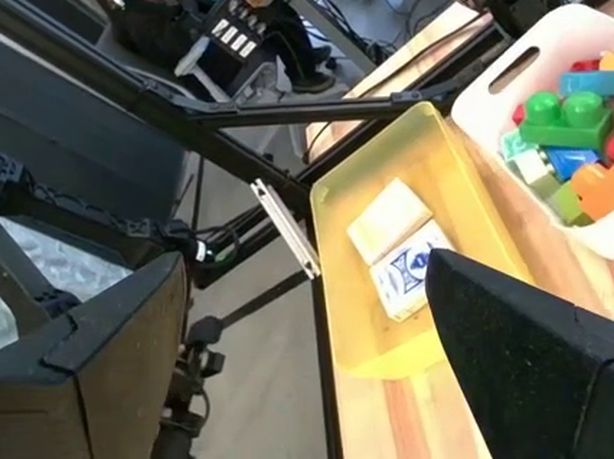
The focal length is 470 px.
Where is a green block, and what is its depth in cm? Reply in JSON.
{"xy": [572, 125], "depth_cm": 37.8}
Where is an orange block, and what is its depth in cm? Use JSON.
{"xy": [606, 187], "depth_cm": 33.4}
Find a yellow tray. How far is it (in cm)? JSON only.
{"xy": [404, 150], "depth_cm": 56.7}
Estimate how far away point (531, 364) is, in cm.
7.1
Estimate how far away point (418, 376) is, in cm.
44.5
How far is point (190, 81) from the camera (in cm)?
202.8
